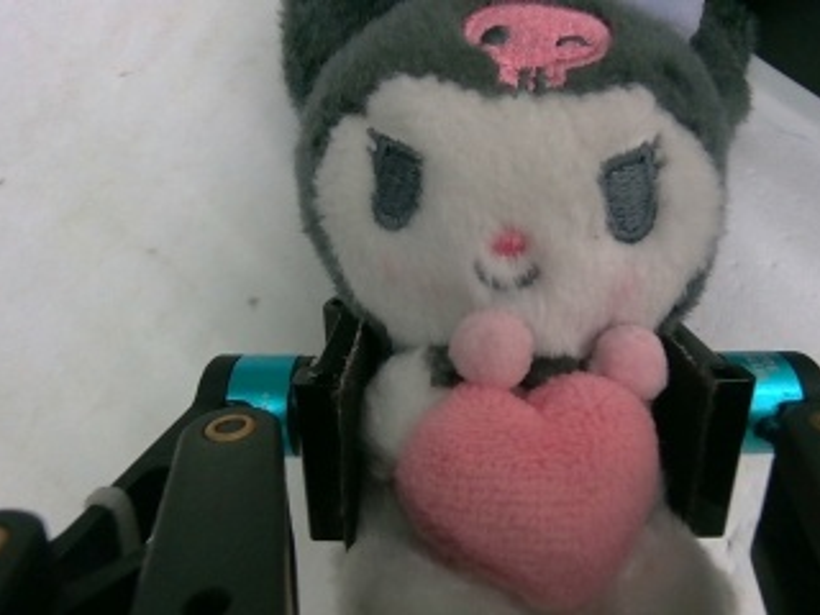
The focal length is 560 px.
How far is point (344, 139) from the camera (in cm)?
6.3
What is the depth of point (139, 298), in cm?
12.3
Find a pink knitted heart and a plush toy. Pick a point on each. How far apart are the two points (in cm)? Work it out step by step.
Pink knitted heart: at (526, 472), depth ≈ 5.1 cm
Plush toy: at (518, 121), depth ≈ 5.8 cm
Offset in the image plane ≈ 3.5 cm
Depth offset = 5.8 - 5.1 = 0.7 cm
Total distance = √(offset in the image plane² + depth offset²) = √(3.5² + 0.7²) = 3.6 cm
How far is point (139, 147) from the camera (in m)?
0.128
